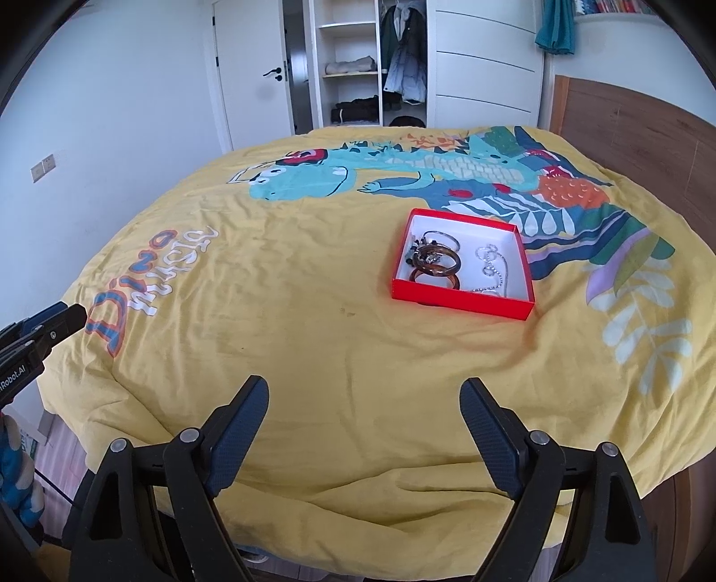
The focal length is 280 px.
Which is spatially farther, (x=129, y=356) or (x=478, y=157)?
(x=478, y=157)

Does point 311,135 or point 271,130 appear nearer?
point 311,135

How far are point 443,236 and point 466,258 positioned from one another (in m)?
0.07

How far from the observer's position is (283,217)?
56.7 cm

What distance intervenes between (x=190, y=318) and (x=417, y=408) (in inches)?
13.71

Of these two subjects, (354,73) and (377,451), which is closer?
(377,451)

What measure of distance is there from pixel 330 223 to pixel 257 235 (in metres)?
0.15

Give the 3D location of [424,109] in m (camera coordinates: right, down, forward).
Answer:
(0.388, -1.267, 1.423)

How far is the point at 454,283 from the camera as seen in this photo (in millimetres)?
392

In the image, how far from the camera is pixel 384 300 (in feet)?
1.26

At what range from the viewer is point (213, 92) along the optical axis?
1.64m

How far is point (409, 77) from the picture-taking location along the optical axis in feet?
3.94

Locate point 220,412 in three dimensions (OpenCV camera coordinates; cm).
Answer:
(-4.8, 3.6, 7.9)

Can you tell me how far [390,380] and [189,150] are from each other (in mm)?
2411

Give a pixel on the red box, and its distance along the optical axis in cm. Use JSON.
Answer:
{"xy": [461, 302], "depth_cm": 35.7}

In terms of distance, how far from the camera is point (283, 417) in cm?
27.0

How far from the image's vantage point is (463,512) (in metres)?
0.19

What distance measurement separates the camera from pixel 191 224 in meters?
0.59
